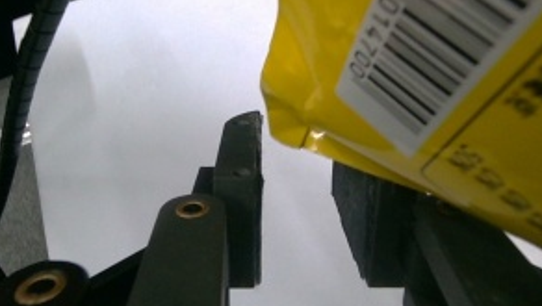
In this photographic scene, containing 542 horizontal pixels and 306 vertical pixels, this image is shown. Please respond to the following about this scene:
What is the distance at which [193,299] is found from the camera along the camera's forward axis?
0.184 feet

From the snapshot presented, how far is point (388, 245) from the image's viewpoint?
8.1 centimetres

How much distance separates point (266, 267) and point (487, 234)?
0.15m

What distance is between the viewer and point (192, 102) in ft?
0.87

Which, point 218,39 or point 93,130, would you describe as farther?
point 218,39

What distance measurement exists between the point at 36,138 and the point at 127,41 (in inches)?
3.85

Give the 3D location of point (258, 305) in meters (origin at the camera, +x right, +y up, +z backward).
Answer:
(-0.006, -0.070, -0.191)

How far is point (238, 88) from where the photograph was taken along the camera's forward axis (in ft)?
0.89

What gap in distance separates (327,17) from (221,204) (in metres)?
0.04

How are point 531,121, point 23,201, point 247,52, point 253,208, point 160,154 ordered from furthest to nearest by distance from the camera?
point 23,201, point 247,52, point 160,154, point 253,208, point 531,121

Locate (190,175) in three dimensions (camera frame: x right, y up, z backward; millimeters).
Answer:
(-47, -13, -234)

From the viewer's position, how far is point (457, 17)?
0.06 meters

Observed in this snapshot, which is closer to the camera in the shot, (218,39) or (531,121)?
(531,121)

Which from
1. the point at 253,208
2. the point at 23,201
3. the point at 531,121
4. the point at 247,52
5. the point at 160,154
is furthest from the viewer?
the point at 23,201

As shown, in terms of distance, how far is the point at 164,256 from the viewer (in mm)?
63

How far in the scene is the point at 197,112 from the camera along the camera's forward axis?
0.26 metres

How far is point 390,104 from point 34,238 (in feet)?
3.48

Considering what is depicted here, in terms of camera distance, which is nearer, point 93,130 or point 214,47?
point 93,130

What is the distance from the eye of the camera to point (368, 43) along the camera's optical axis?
7.2 centimetres

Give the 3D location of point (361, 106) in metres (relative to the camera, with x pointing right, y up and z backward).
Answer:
(0.018, 0.009, -0.081)

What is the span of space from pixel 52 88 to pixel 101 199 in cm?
10.8

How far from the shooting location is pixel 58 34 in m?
0.31

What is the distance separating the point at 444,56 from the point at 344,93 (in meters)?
0.02
